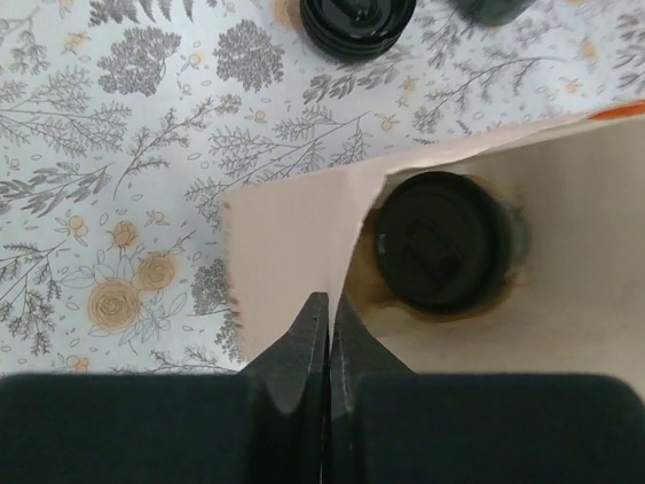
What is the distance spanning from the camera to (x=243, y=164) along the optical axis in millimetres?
409

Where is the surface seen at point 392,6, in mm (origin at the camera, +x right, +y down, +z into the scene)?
(57, -193, 397)

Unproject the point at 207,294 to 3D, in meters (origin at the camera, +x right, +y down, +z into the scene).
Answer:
(-0.091, 0.041, 0.397)

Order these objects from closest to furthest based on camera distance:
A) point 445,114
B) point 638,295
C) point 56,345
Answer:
point 638,295 < point 56,345 < point 445,114

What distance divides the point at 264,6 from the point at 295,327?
1.262 ft

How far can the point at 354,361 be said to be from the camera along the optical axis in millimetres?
90

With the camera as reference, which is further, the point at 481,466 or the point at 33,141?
the point at 33,141

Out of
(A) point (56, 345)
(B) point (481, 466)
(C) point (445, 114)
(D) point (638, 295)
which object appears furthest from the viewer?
(C) point (445, 114)

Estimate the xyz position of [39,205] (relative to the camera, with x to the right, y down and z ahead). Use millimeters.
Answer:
(-223, -29, 393)

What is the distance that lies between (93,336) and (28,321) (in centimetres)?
5.0

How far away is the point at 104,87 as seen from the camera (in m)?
0.41

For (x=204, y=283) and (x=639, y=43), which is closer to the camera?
(x=204, y=283)

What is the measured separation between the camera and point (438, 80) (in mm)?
430

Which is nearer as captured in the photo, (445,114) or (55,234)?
(55,234)

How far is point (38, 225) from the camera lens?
1.284 feet

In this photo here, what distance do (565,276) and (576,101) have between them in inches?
8.74

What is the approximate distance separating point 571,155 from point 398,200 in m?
0.10

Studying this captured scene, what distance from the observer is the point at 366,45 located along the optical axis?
38.1 cm

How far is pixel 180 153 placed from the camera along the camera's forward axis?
406 millimetres

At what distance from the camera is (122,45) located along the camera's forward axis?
41.0 centimetres

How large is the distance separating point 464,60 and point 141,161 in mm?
292

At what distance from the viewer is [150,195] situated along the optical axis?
0.40m

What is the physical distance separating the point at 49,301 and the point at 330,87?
0.930 feet
